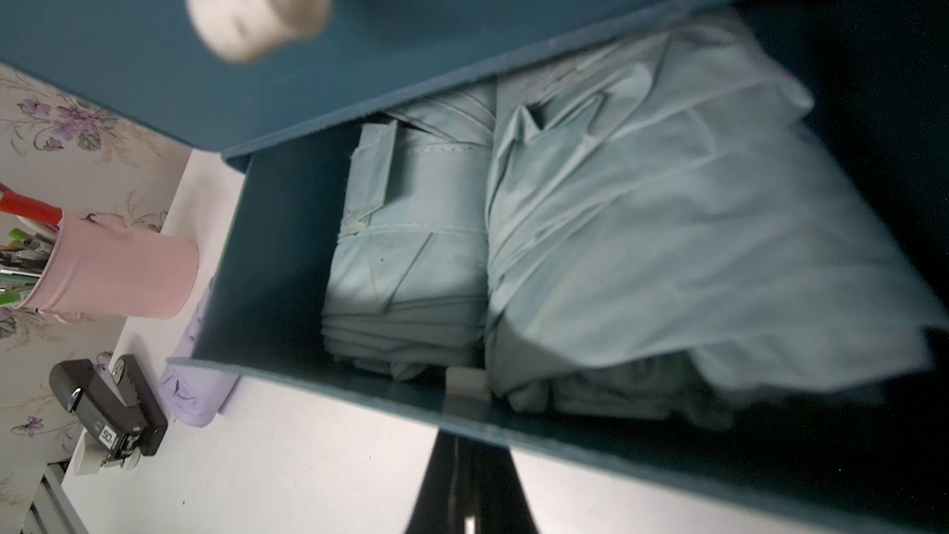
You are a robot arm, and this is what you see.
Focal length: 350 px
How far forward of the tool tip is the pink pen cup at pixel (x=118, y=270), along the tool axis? 228 millimeters
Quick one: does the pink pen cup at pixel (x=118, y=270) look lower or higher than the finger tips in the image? Higher
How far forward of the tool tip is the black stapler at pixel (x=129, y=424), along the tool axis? 157 millimeters
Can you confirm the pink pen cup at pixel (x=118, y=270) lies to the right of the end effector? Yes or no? No
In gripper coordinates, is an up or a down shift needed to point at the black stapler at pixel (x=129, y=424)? Down
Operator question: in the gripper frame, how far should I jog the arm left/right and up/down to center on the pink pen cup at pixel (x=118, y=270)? Left 342 millimeters / down 97 millimeters
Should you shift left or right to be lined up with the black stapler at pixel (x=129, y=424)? Left
